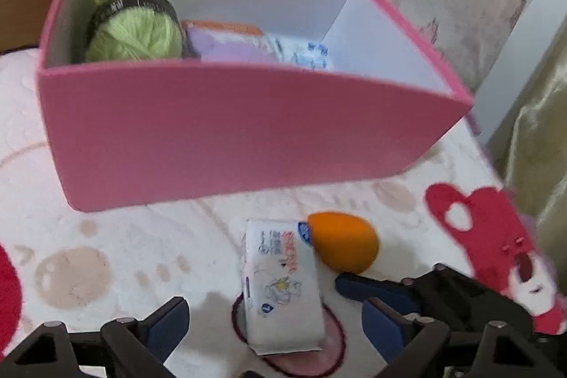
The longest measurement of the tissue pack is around 3.2 inches.
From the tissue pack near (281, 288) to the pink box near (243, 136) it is 3.5 inches.
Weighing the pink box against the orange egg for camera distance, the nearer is the pink box.
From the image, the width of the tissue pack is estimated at 1.8 inches.
